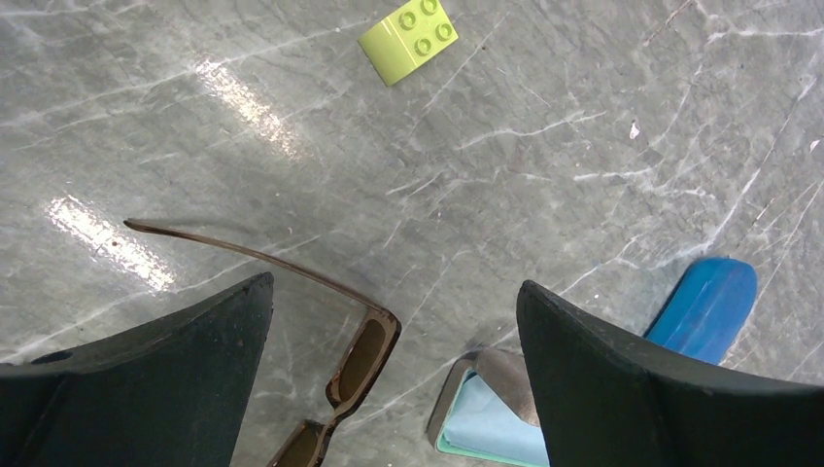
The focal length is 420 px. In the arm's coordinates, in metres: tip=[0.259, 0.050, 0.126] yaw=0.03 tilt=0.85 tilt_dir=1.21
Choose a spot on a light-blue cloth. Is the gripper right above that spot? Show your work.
Light-blue cloth: at (485, 428)
Where the gripper would land: (324, 243)
Error right in the picture ~ 0.116 m
Error up in the picture ~ -0.145 m
Picture right, in the arm's axes = (cos(yaw), sin(yaw)) = (cos(0.03), sin(0.03)) = (1.000, 0.030)
Picture up, in the arm's axes = (-sin(yaw), cos(yaw)) = (-0.030, 1.000)
Move = error right * picture right + error up * picture up = 0.116 * (1.000, 0.030) + (-0.145) * (-0.030, 1.000) = (0.120, -0.142) m
New position = tip + move = (0.259, 0.050) + (0.120, -0.142) = (0.379, -0.092) m
Length of the move = sqrt(0.120**2 + (-0.142)**2) = 0.186 m
Lined up (within 0.02 m)? 0.186 >= 0.02, so no
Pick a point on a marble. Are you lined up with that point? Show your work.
Marble: at (593, 151)
Where the gripper would land: (324, 243)
Error right in the picture ~ 0.206 m
Error up in the picture ~ 0.063 m
Picture right, in the arm's axes = (cos(yaw), sin(yaw)) = (cos(0.03), sin(0.03)) = (1.000, 0.030)
Picture up, in the arm's axes = (-sin(yaw), cos(yaw)) = (-0.030, 1.000)
Move = error right * picture right + error up * picture up = 0.206 * (1.000, 0.030) + 0.063 * (-0.030, 1.000) = (0.204, 0.069) m
New position = tip + move = (0.259, 0.050) + (0.204, 0.069) = (0.463, 0.119) m
Length of the move = sqrt(0.204**2 + 0.069**2) = 0.215 m
Lined up (within 0.02 m)? 0.215 >= 0.02, so no
